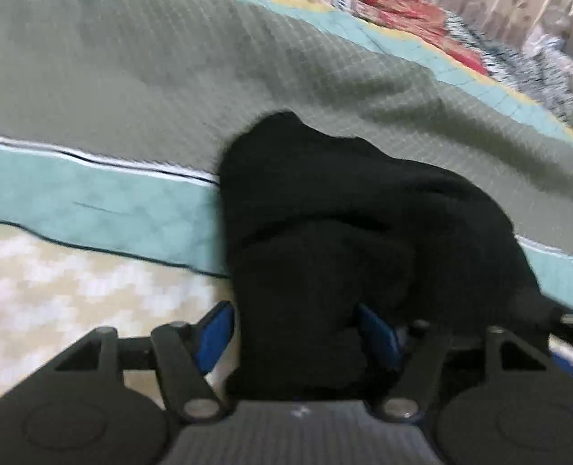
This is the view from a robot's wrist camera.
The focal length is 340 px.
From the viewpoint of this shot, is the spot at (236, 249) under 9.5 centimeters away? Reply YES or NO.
NO.

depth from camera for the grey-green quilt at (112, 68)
29.7 centimeters.

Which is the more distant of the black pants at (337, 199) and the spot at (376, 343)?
The black pants at (337, 199).

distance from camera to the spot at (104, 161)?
23.5 centimeters.

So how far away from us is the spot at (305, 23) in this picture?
33.3 centimeters.

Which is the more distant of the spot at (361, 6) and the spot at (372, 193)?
The spot at (361, 6).

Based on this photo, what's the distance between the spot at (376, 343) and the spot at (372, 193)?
8.1 centimeters.

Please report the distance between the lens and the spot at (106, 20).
29.6 centimeters.

